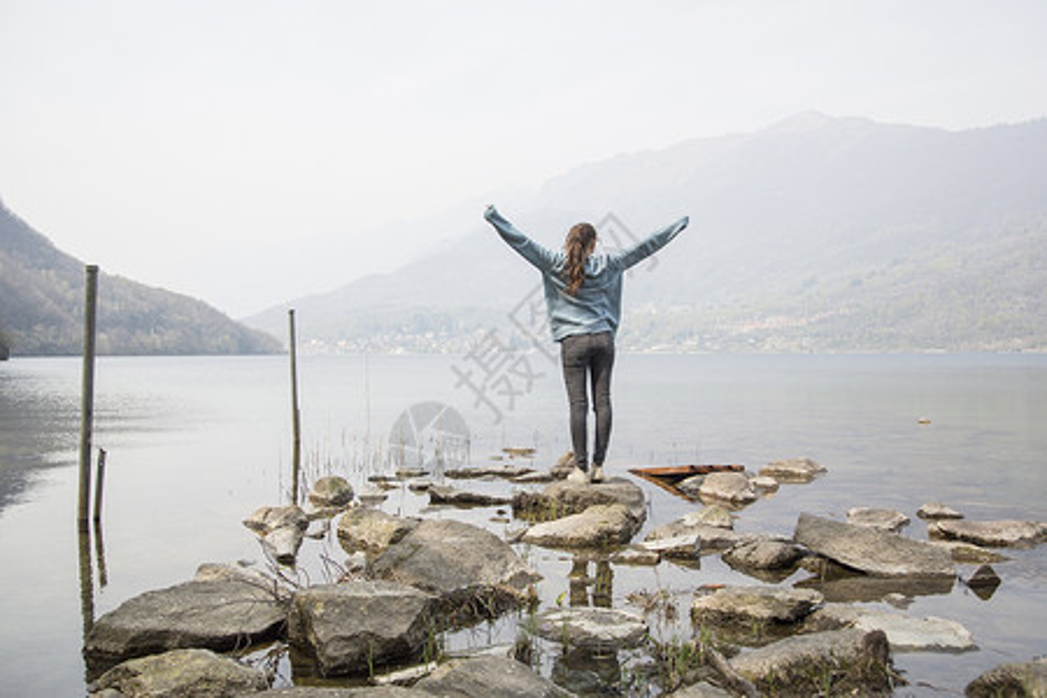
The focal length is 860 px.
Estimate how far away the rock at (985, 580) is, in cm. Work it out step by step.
Edges: (996, 570), (973, 593)
True span ≈ 25.9 cm
Span in pixels = √((996 − 973)² + (593 − 570)²) = 33 px
Distance from the camera = focal length × true span / span in pixels = 860 × 25.9 / 33 = 675.0 cm
